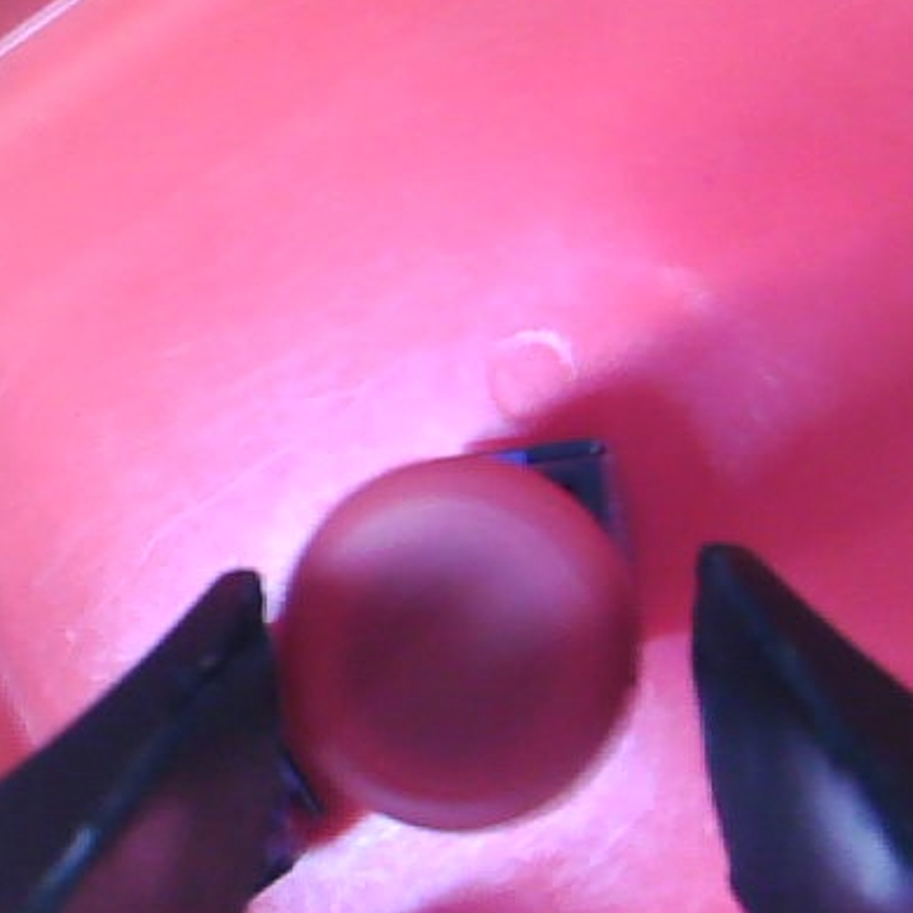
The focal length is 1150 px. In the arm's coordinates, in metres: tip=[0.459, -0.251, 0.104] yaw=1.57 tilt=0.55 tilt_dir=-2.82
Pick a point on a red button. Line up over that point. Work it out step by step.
Red button: pixel (467, 644)
Spot straight below the gripper: (500, 650)
Gap right in the picture ≈ -0.003 m
Gap up in the picture ≈ 0.000 m
Picture right, in the arm's axes = (cos(yaw), sin(yaw)) = (cos(1.57), sin(1.57)) = (0.001, 1.000)
Picture up, in the arm's axes = (-sin(yaw), cos(yaw)) = (-1.000, 0.001)
Move = gap right × picture right + gap up × picture up = -0.003 × (0.001, 1.000) + 0.000 × (-1.000, 0.001) = (0.000, -0.003) m
New position = tip + move = (0.459, -0.251) + (0.000, -0.003) = (0.459, -0.254) m
Length of the move = √(0.000² + (-0.003)²) = 0.003 m
Already lined up (within 0.02 m)? 0.003 < 0.02, so yes
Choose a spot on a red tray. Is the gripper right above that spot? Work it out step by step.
Red tray: pixel (200, 150)
Spot straight below the gripper: (500, 650)
Gap right in the picture ≈ -0.068 m
Gap up in the picture ≈ 0.081 m
Picture right, in the arm's axes = (cos(yaw), sin(yaw)) = (cos(1.57), sin(1.57)) = (0.001, 1.000)
Picture up, in the arm's axes = (-sin(yaw), cos(yaw)) = (-1.000, 0.001)
Move = gap right × picture right + gap up × picture up = -0.068 × (0.001, 1.000) + 0.081 × (-1.000, 0.001) = (-0.081, -0.068) m
New position = tip + move = (0.459, -0.251) + (-0.081, -0.068) = (0.378, -0.319) m
Length of the move = √((-0.081)² + (-0.068)²) = 0.106 m
Lined up (within 0.02 m)? 0.106 ≥ 0.02, so no
